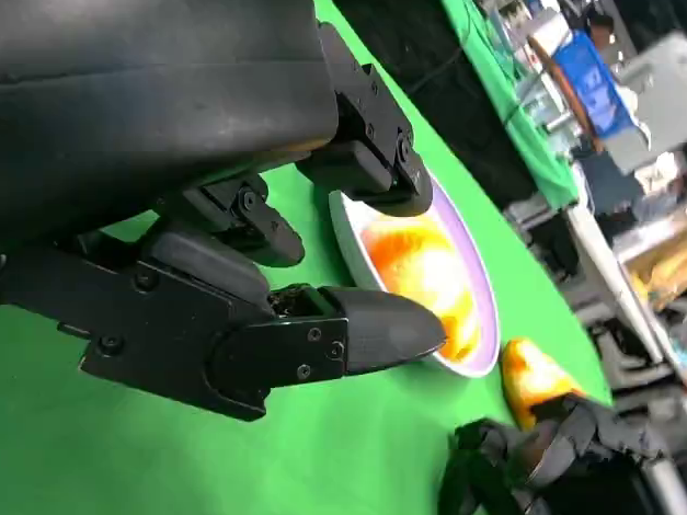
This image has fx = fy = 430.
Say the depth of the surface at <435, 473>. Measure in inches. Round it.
9 in.

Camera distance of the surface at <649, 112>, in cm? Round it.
127 cm.

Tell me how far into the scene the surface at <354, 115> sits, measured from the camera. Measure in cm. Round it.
12 cm.

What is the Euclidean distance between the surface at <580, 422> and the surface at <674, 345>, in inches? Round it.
109 in.

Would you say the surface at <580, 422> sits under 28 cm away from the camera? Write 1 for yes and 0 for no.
1

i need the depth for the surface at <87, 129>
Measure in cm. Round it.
5 cm.

